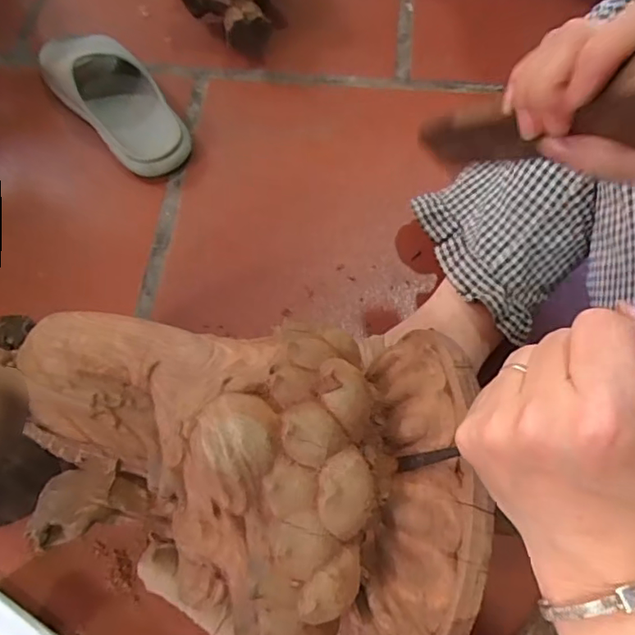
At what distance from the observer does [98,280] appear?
62.3cm

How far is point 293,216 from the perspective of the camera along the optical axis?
61.6 centimetres

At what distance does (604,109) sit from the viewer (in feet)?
0.806

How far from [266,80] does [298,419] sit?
53.4 centimetres

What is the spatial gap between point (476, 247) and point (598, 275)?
0.335 ft

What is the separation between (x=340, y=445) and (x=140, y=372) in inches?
5.42

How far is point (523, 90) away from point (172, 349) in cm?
24.4

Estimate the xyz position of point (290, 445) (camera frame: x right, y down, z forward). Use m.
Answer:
(-0.014, 0.067, 0.282)

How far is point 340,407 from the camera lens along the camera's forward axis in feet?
0.979

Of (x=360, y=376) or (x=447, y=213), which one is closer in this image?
(x=360, y=376)

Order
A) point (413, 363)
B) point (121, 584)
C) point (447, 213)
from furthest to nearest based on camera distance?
point (447, 213), point (121, 584), point (413, 363)

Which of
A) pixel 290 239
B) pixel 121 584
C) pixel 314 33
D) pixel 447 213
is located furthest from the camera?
pixel 314 33

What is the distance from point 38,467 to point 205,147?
39.6cm

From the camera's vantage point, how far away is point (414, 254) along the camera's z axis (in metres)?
0.589

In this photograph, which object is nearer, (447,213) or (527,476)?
(527,476)

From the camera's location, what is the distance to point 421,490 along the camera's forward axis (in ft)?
0.992

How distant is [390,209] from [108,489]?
1.325ft

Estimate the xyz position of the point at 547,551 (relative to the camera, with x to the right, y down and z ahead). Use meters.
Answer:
(0.093, 0.095, 0.221)

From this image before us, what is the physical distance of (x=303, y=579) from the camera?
277 millimetres

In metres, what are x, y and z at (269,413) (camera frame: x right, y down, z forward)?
(-0.026, 0.053, 0.299)

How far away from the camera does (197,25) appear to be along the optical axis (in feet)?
2.325

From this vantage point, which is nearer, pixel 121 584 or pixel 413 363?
pixel 413 363

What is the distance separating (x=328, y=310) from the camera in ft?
1.848
